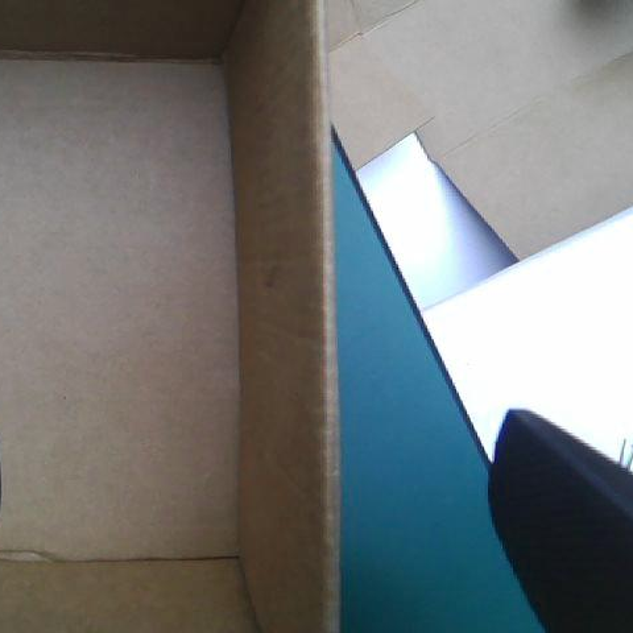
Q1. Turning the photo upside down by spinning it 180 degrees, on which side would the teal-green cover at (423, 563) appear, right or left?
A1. left

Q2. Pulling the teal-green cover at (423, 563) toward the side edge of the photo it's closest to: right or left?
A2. right

